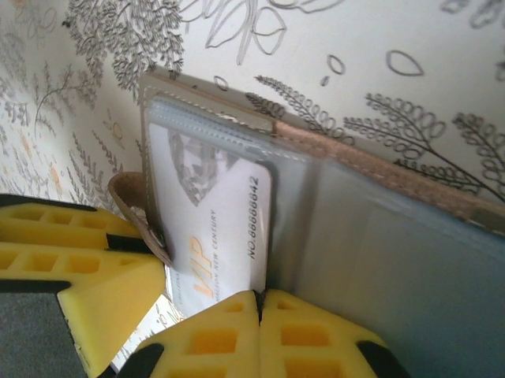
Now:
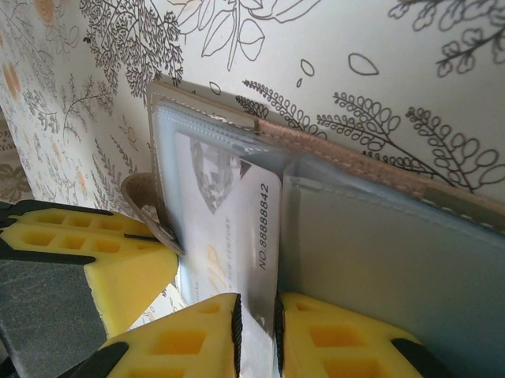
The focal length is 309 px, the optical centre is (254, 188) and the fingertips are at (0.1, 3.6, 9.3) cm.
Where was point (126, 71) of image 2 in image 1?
[113, 60]
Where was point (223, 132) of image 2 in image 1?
[233, 133]
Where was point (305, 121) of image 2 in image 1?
[329, 124]
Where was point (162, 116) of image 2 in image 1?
[157, 112]
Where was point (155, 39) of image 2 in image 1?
[151, 26]
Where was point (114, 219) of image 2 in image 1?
[97, 215]
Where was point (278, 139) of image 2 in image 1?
[298, 144]
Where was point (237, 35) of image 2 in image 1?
[251, 25]
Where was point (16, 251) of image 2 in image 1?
out of view
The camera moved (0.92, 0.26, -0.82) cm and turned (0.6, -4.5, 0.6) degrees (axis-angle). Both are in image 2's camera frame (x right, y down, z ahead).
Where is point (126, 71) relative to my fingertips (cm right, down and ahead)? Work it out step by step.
Same point in image 1: (113, 60)
Lens distortion: small
With the camera's turn undone = (113, 60) rotated by (-0.6, 4.5, -0.6) degrees = (141, 69)
Disparity in x = 141 - 126 = 15 px
Pixels from centre = 141 - 254 = -113 px
Depth = (focal length · move right - pixels from centre · move ahead) / disparity = (309 · 0.92 - (-113) · (-0.82)) / 15 = (284.28 - 92.66) / 15 = 191.62 / 15 = 12.8 cm
Right of the camera = (x - centre x) · depth / focal length = (126 - 254) · 12.8 / 309 = -5.3 cm
Down from the camera = (y - centre y) · depth / focal length = (71 - 188) · 12.8 / 309 = -4.8 cm
From the fingertips = (right, down, depth) - fingertips = (-5.3, -4.8, 12.8) - (0.1, 3.6, 9.3) = (-5.4, -8.4, 3.5) cm
Is that point where the fingertips would close? no
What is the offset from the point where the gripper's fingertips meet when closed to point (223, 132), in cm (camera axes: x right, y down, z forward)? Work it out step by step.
Same point in image 1: (233, 133)
Lens distortion: small
With the camera's turn undone = (233, 133) rotated by (-0.6, 4.5, -0.6) degrees = (257, 137)
Disparity in x = 257 - 223 = 34 px
Pixels from centre = 257 - 254 = 3 px
Depth = (focal length · move right - pixels from centre · move ahead) / disparity = (309 · 0.92 - 3 · (-0.82)) / 34 = (284.28 - (-2.46)) / 34 = 286.74 / 34 = 8.4 cm
Right of the camera = (x - centre x) · depth / focal length = (223 - 254) · 8.4 / 309 = -0.8 cm
Down from the camera = (y - centre y) · depth / focal length = (132 - 188) · 8.4 / 309 = -1.5 cm
From the fingertips = (right, down, depth) - fingertips = (-0.8, -1.5, 8.4) - (0.1, 3.6, 9.3) = (-0.9, -5.1, -0.9) cm
Is that point where the fingertips would close? no
